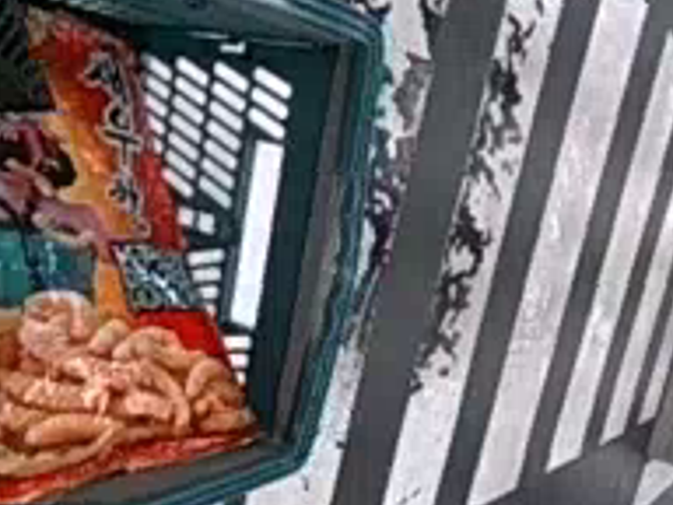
camera-to-surface at (390,163) distance = 6.7 ft.
camera-to-surface at (390,359) distance = 7.5 ft.
camera-to-surface at (531,243) distance = 9.6 ft.
